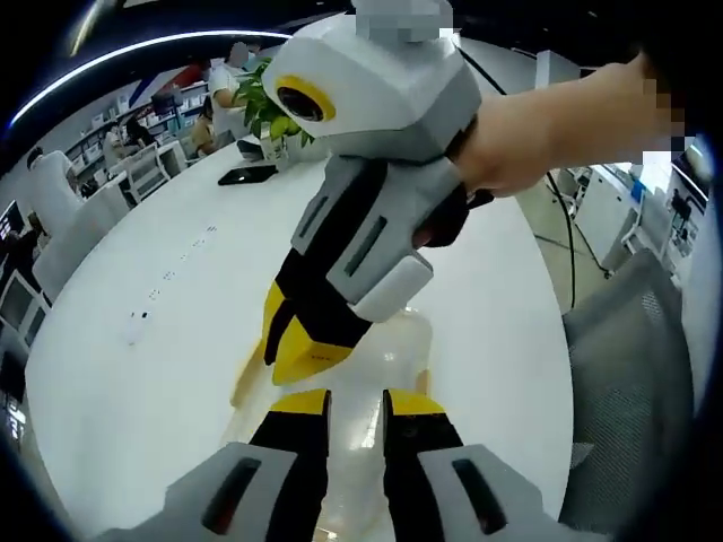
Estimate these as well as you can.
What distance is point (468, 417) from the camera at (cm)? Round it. I'd say 18 cm.
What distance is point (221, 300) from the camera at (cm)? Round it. I'd say 28 cm.
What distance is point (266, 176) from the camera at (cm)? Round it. I'd say 54 cm.
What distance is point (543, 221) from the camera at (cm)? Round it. I'd say 200 cm.
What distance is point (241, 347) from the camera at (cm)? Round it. I'd say 23 cm.
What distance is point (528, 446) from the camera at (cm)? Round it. I'd say 14 cm.
